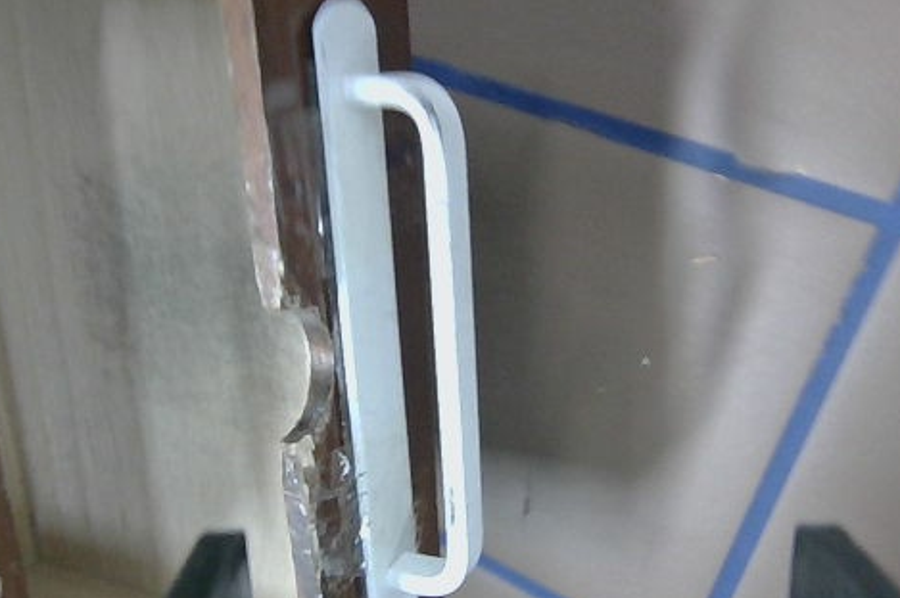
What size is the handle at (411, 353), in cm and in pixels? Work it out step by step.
True size: about 16.0 cm
Endpoints: (386, 73), (433, 594)
Size in the image = sqrt((433 - 386)^2 + (594 - 73)^2) = 523 px
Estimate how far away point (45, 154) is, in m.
0.371
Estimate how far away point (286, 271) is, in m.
0.235
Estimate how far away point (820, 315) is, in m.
0.355
